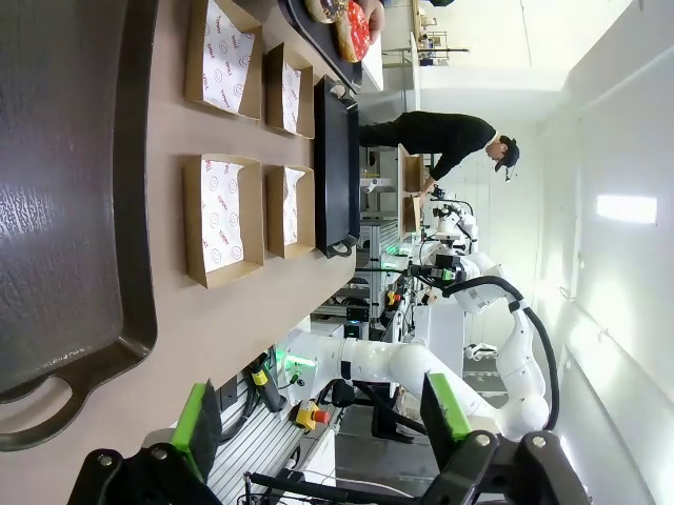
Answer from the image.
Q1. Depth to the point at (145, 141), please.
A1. 29 cm.

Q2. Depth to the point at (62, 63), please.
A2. 22 cm.

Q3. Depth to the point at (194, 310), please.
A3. 42 cm.

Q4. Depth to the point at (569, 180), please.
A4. 346 cm.

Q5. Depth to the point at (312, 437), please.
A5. 120 cm.

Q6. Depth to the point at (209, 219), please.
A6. 44 cm.

